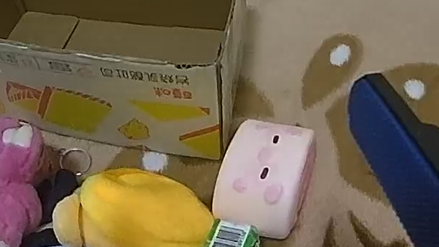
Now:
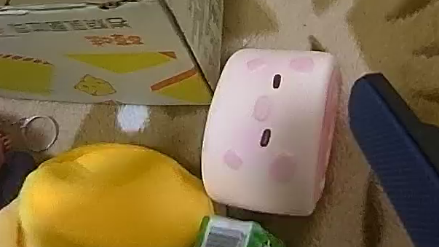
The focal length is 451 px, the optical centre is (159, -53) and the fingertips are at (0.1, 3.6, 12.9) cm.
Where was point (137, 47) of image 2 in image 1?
[185, 101]
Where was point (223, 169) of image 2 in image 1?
[231, 192]
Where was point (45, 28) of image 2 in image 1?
[127, 75]
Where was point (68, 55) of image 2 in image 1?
[130, 100]
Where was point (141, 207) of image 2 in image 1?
[173, 206]
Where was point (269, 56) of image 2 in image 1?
[270, 125]
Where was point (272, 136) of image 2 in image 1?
[269, 173]
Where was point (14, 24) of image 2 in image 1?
[104, 68]
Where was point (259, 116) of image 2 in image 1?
[261, 159]
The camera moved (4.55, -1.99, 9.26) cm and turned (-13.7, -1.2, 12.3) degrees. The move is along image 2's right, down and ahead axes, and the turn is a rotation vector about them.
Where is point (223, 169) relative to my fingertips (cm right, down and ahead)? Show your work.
Same point in image 1: (231, 192)
Lens distortion: too large to triangulate
Estimated depth ≈ 17.5 cm
Right of the camera ≈ 2.8 cm
Down from the camera ≈ 9.5 cm
Offset = (right, down, depth) - fingertips = (2.8, 9.5, 17.5) - (0.1, 3.6, 12.9) = (2.7, 5.9, 4.6) cm
Between the fingers? no
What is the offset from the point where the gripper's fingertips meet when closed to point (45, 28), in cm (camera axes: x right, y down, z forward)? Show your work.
Same point in image 1: (127, 75)
Lens distortion: small
Corrected for the turn = (127, 75) rotated by (13.7, 1.2, -12.3) degrees = (153, -33)
Disparity in x = 153 - 45 = 108 px
Pixels from centre = 153 - 159 = -6 px
Depth = (focal length · move right - pixels from centre · move ahead) / disparity = (451 · 4.55 - (-6) · 9.26) / 108 = (2052.05 - (-55.56)) / 108 = 2107.61 / 108 = 19.5 cm
Right of the camera ≈ -5.1 cm
Down from the camera ≈ 3.6 cm
Offset = (right, down, depth) - fingertips = (-5.1, 3.6, 19.5) - (0.1, 3.6, 12.9) = (-5.2, 0.0, 6.6) cm
Between the fingers? no
